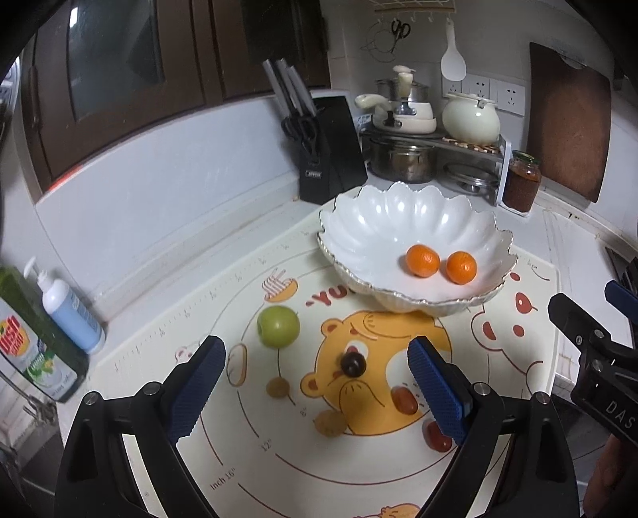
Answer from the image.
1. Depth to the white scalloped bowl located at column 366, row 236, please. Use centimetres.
39.6 centimetres
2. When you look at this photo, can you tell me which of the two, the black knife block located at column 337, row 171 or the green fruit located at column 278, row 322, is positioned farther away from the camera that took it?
The black knife block
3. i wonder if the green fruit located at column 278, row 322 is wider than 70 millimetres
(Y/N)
N
